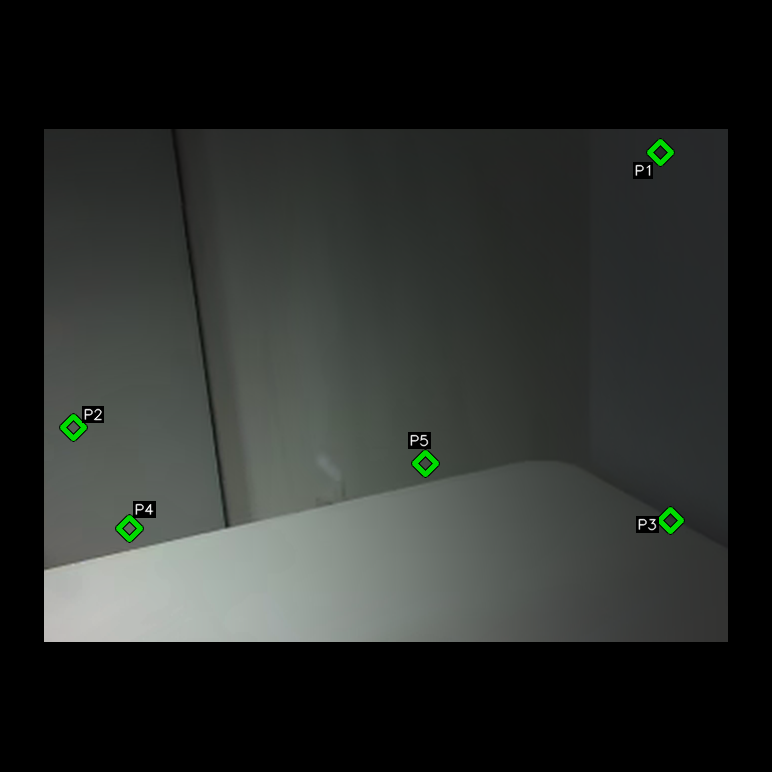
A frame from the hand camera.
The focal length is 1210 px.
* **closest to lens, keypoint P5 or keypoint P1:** keypoint P1
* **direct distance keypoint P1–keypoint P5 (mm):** 770
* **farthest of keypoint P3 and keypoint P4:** keypoint P4
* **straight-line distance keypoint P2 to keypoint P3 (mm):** 1629
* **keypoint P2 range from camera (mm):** 2160
